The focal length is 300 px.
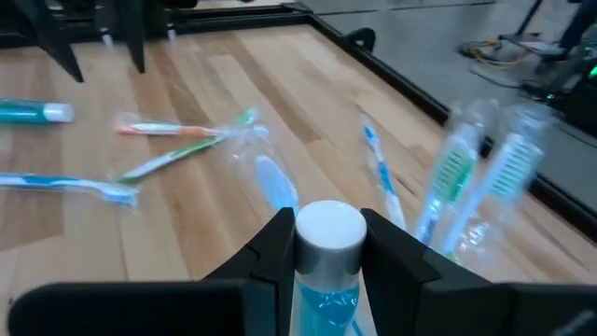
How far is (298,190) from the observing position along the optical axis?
0.33 metres

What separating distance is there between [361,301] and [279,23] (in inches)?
24.13

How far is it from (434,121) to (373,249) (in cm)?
43.8

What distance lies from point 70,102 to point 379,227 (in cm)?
46.3

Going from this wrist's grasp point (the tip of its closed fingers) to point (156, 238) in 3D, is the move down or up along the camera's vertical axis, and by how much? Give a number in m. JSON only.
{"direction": "down", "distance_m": 0.045}

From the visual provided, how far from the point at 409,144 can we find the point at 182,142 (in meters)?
0.30

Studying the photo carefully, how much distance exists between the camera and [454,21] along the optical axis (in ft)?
11.76

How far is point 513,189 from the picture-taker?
5.55 inches

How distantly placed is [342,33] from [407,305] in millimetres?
649

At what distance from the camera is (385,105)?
48.8 cm

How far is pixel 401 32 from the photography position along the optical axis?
10.435 ft

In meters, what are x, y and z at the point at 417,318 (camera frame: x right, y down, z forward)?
(0.024, 0.030, 0.060)

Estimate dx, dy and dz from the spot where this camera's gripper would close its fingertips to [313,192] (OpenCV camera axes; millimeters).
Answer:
(6, 8, 227)

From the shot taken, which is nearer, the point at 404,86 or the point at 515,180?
the point at 515,180

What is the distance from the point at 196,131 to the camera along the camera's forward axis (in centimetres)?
37.2

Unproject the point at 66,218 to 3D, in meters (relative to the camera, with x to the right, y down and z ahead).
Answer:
(-0.214, 0.046, 0.277)

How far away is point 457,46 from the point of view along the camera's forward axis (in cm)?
307.8

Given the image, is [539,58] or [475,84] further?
[539,58]

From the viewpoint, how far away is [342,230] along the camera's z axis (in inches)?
3.58

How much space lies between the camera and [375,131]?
43.3 centimetres

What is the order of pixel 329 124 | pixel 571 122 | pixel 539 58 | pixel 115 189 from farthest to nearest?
pixel 539 58 → pixel 571 122 → pixel 329 124 → pixel 115 189

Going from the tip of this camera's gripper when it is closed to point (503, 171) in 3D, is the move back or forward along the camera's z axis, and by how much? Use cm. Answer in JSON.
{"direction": "forward", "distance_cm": 3.1}

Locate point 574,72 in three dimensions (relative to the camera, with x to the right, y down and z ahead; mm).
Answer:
(2157, -756, 2352)

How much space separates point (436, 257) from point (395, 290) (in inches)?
0.49

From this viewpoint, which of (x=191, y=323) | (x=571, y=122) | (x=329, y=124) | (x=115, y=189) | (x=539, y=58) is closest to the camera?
(x=191, y=323)

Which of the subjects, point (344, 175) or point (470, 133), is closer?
point (470, 133)

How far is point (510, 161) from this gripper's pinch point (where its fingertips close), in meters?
0.09
